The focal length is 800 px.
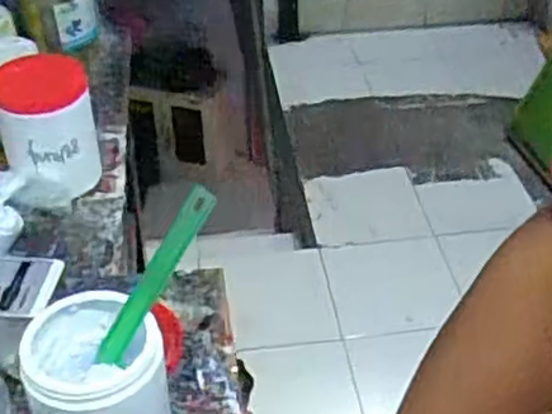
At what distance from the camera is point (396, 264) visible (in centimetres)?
200.7

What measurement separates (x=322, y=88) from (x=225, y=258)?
2.355ft

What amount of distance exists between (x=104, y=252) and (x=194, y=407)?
240mm

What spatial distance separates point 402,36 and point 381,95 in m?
0.30

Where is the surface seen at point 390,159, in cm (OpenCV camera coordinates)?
(37.9, -15.8, 265.2)

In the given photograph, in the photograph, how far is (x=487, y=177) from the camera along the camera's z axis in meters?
2.16

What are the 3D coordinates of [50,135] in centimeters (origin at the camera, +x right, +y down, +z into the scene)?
(-24.5, -7.8, 87.8)

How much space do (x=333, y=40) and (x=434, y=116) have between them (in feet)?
1.54

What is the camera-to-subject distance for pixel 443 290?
2.00 metres

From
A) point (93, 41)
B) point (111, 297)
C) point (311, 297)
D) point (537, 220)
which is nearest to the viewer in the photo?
point (537, 220)

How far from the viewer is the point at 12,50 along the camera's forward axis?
99.1 centimetres

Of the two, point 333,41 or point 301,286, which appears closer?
point 301,286

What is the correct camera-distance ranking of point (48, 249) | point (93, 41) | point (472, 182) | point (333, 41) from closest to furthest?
point (48, 249) < point (93, 41) < point (472, 182) < point (333, 41)

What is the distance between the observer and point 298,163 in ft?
8.54

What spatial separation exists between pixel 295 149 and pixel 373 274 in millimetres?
737

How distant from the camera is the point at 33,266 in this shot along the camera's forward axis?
0.77 m

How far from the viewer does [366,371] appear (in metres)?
1.84

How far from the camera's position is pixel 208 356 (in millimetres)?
752

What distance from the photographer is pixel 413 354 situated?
1863 millimetres

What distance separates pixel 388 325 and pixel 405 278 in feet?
0.56

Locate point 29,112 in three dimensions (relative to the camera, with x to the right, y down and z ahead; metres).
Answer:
(-0.259, -0.100, 0.851)

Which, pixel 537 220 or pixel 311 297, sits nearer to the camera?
pixel 537 220

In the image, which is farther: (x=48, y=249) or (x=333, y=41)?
(x=333, y=41)
